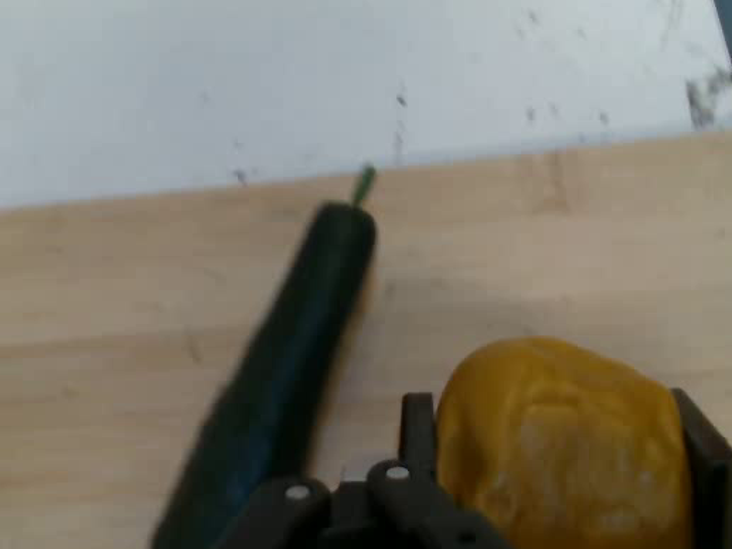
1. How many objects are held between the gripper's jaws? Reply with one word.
One
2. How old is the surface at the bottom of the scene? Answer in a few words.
Can't tell from the photo
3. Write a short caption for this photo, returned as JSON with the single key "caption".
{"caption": "A black gripper holds a lumpy yellow-orange object beside a long dark green vegetable on a wooden surface"}
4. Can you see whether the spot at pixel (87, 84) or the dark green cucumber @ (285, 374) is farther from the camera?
The spot at pixel (87, 84)
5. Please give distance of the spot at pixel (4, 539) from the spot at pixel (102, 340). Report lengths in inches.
2.5 inches
